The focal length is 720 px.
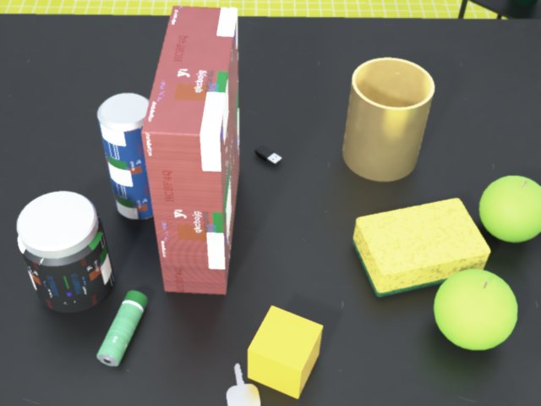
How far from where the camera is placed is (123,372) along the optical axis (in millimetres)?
642

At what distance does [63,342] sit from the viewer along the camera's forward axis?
660mm

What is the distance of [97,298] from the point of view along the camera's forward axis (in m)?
0.68

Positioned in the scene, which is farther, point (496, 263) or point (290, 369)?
point (496, 263)

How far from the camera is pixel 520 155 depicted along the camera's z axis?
2.761ft

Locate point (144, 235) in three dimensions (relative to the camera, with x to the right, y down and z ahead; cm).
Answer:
(-13.1, 3.4, 74.8)

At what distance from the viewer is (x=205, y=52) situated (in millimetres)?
613

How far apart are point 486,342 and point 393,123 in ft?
0.79

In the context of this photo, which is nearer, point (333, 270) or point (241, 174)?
point (333, 270)

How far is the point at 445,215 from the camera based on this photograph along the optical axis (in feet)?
2.38

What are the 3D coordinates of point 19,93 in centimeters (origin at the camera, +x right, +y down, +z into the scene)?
(-31.3, -13.6, 89.5)

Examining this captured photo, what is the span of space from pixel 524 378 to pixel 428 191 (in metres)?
0.23

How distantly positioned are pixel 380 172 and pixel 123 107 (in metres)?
0.29

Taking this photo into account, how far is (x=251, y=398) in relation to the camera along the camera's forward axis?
0.62 metres

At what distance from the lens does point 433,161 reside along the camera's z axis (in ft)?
2.73

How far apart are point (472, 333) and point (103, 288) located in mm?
339
